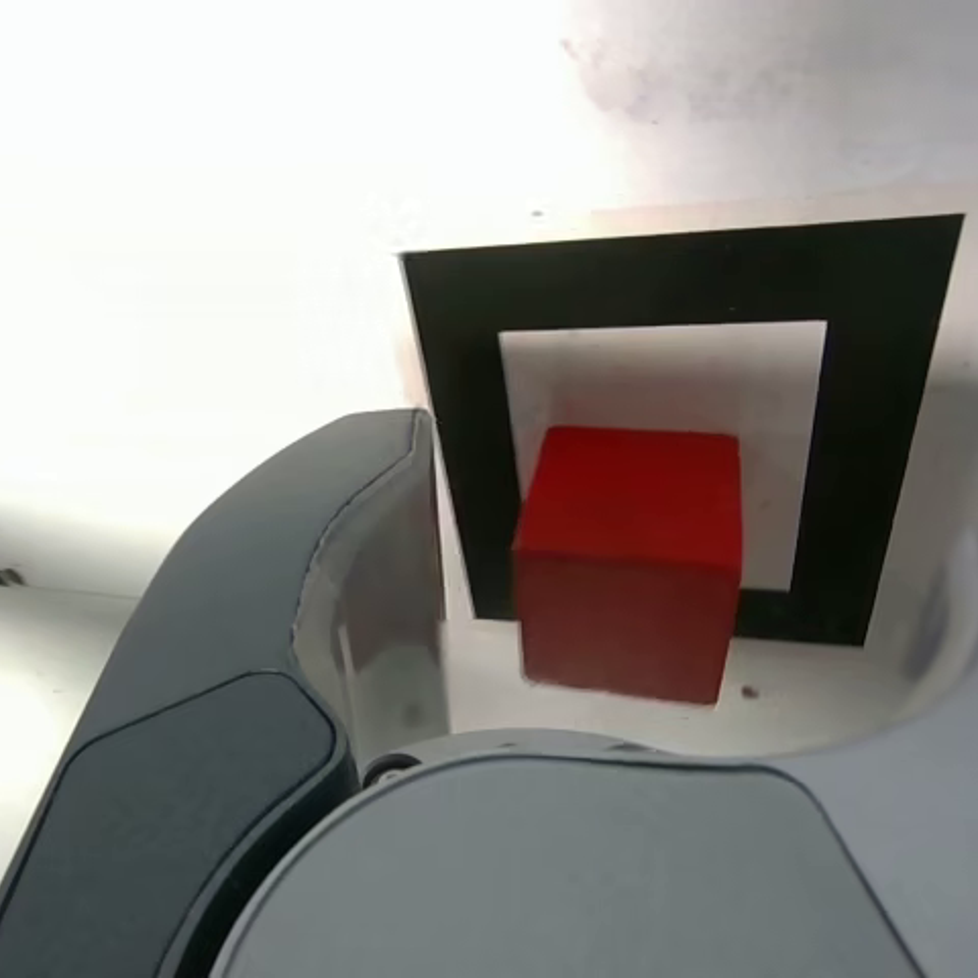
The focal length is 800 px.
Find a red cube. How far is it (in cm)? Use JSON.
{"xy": [628, 520], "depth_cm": 14.9}
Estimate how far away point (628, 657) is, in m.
0.156
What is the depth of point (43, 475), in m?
0.233
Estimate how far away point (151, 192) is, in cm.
16.4
